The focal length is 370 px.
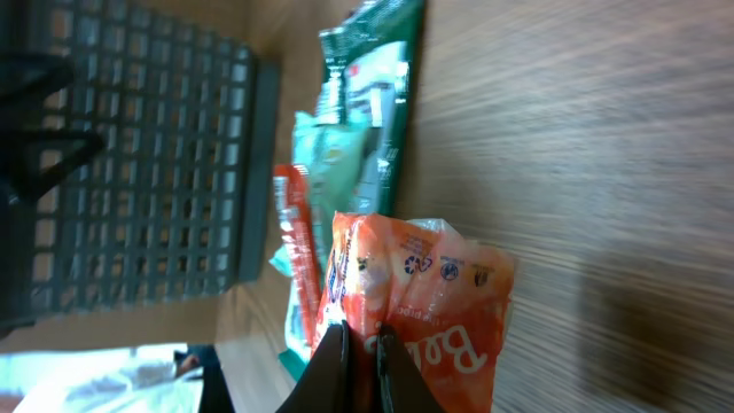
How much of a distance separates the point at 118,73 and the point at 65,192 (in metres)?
0.136

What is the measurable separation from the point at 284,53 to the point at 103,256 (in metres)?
0.326

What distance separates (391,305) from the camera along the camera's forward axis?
90 millimetres

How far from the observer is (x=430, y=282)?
93 mm

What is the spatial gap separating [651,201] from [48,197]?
0.482 meters

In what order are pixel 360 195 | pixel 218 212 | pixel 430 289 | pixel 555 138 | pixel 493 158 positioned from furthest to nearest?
pixel 218 212, pixel 360 195, pixel 493 158, pixel 555 138, pixel 430 289

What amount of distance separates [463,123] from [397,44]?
7.4cm

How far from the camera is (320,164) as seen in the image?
223mm

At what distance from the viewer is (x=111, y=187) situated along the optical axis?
40.4cm

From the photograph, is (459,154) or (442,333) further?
(459,154)

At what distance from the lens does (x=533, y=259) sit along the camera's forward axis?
0.466 ft

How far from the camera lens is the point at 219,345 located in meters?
0.783

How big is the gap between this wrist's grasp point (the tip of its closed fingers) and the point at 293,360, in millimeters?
260

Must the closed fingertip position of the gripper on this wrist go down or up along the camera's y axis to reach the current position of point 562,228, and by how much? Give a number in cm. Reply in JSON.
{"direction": "up", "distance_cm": 2.7}

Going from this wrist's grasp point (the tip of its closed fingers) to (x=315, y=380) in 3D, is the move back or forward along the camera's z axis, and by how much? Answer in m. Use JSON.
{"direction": "back", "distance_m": 0.030}

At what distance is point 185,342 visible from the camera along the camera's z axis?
2.696ft

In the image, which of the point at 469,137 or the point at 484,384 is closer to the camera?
the point at 484,384

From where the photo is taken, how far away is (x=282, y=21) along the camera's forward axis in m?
0.505

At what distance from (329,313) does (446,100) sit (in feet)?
0.447

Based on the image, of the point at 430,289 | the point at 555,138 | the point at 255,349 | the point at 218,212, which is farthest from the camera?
the point at 255,349

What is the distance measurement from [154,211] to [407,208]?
13.59 inches

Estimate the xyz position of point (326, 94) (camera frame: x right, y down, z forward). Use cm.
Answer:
(-3.1, -9.3, 31.1)

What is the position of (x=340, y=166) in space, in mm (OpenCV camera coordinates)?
(-14, -23, 221)

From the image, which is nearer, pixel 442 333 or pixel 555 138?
pixel 442 333

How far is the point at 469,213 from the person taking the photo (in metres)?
0.174

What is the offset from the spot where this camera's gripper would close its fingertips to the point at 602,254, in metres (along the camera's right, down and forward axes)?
(0.078, -0.019, 0.025)

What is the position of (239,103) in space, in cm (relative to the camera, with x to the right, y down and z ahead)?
(-16.1, -13.2, 48.0)
